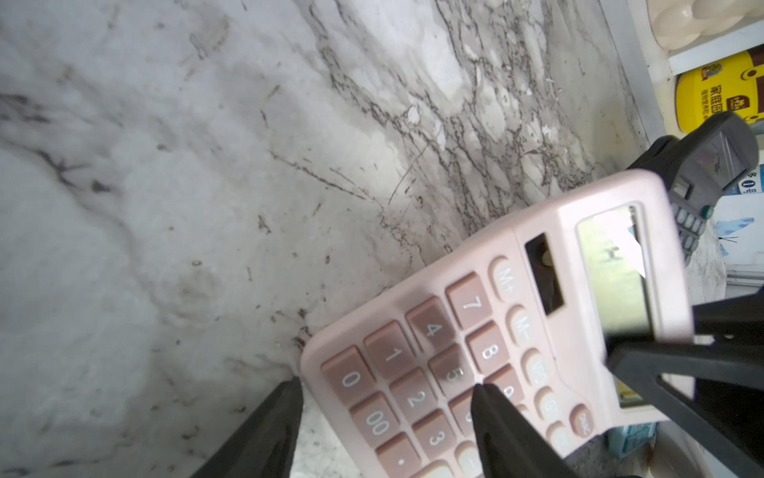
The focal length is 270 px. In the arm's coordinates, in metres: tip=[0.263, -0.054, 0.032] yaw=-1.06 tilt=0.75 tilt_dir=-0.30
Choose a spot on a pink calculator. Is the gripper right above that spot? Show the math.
Pink calculator: pixel (566, 281)
Spot straight below the gripper: (385, 395)
Offset right in the picture ≈ 0.056 m
Offset up in the picture ≈ 0.037 m
Picture right, in the arm's axes = (cos(yaw), sin(yaw)) = (cos(-1.06), sin(-1.06)) = (0.489, -0.872)
Picture up, in the arm's axes = (-sin(yaw), cos(yaw)) = (0.872, 0.489)
Move = offset right · picture right + offset up · picture up = 0.056 · (0.489, -0.872) + 0.037 · (0.872, 0.489) = (0.060, -0.031) m
Goal = tip + move = (0.263, -0.054) + (0.060, -0.031) = (0.323, -0.085) m
Length of the move = √(0.060² + (-0.031)²) = 0.068 m
Lined up (within 0.02 m)? 0.068 ≥ 0.02, so no
